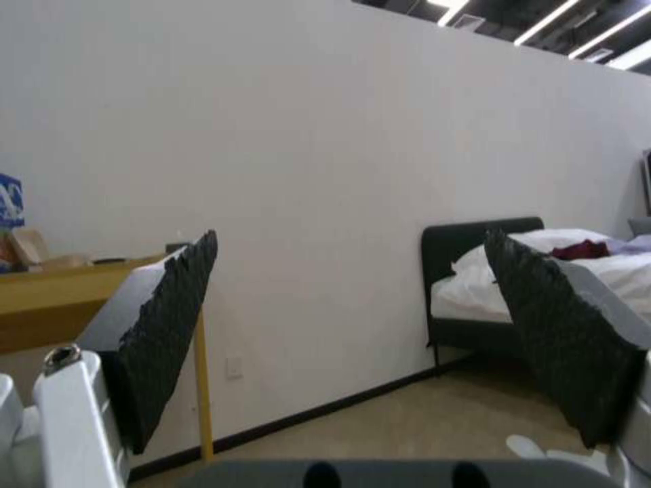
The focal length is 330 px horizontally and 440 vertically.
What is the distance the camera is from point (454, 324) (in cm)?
211.1

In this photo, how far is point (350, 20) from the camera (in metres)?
2.220

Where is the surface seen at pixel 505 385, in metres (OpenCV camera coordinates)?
(1.081, 0.638, 1.989)

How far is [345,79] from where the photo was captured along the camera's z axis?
217.3 centimetres

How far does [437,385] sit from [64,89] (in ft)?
7.857

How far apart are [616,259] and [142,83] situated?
7.419 ft

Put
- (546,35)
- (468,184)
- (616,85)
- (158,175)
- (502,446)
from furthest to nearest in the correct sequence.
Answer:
(546,35) → (616,85) → (468,184) → (158,175) → (502,446)

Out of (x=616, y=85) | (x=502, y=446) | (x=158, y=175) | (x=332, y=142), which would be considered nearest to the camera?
(x=502, y=446)

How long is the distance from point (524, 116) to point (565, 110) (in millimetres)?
620

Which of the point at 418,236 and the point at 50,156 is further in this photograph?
the point at 418,236

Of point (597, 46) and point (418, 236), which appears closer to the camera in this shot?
point (418, 236)

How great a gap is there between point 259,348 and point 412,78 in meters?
1.768

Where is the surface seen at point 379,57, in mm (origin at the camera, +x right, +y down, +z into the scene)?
(366, -980, 2298)

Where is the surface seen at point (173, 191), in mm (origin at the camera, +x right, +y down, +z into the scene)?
(-792, -209, 1705)

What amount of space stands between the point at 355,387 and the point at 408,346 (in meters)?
0.453

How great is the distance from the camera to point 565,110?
3147mm

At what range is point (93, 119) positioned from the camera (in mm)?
1571

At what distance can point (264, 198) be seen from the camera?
1.904 meters

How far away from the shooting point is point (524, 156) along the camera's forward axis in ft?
9.373

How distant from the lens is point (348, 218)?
83.81 inches

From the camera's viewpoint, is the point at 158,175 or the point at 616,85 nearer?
the point at 158,175

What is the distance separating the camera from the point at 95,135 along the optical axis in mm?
1572

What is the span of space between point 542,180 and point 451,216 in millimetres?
1113
